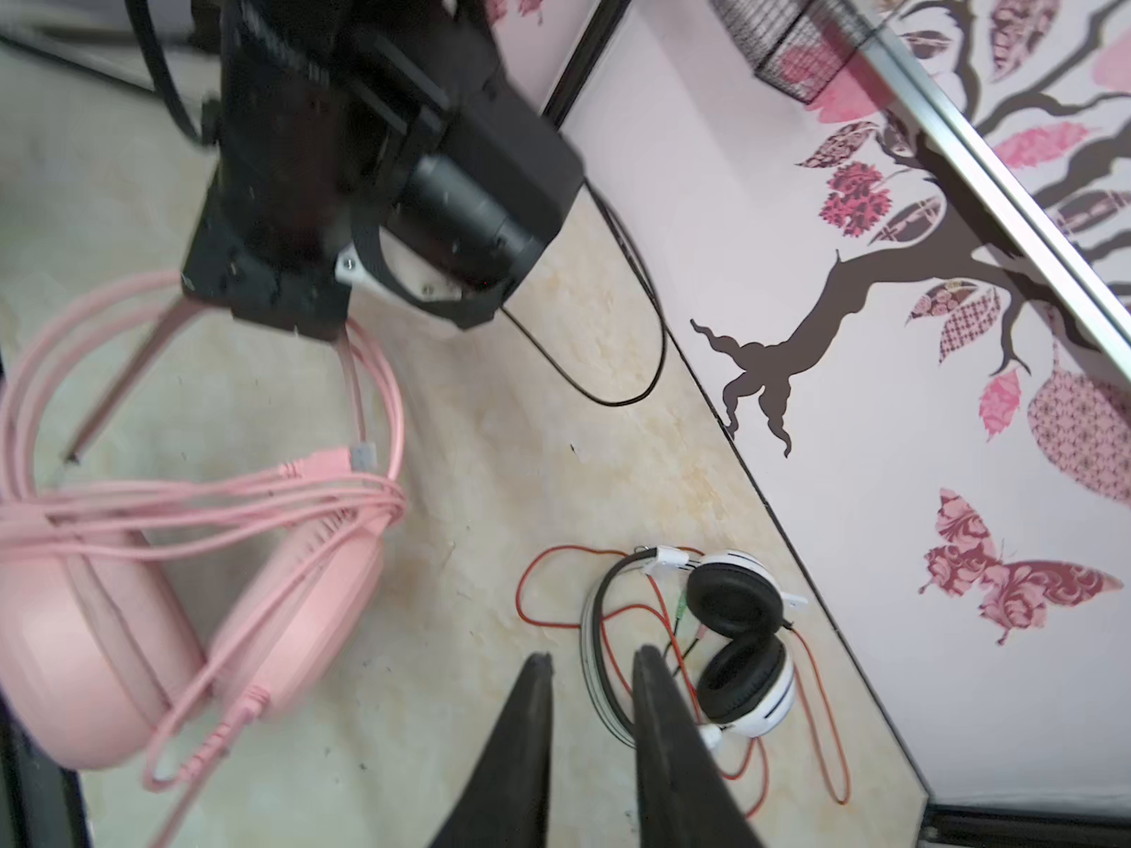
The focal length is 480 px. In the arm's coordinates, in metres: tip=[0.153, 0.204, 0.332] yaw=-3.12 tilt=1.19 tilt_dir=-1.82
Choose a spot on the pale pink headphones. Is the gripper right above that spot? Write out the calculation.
Pale pink headphones: pixel (103, 673)
Where the gripper would land: (310, 751)
Error right in the image ≈ -0.099 m
Error up in the image ≈ 0.015 m
Image right, in the arm's axes = (cos(yaw), sin(yaw)) = (cos(-3.12), sin(-3.12)) = (-1.000, -0.022)
Image up, in the arm's axes = (-sin(yaw), cos(yaw)) = (0.022, -1.000)
Move = error right × image right + error up × image up = -0.099 × (-1.000, -0.022) + 0.015 × (0.022, -1.000) = (0.099, -0.013) m
Goal = tip + move = (0.153, 0.204) + (0.099, -0.013) = (0.252, 0.191) m
Distance to move = √(0.099² + (-0.013)²) = 0.100 m
Lined up (within 0.02 m)? 0.100 ≥ 0.02, so no
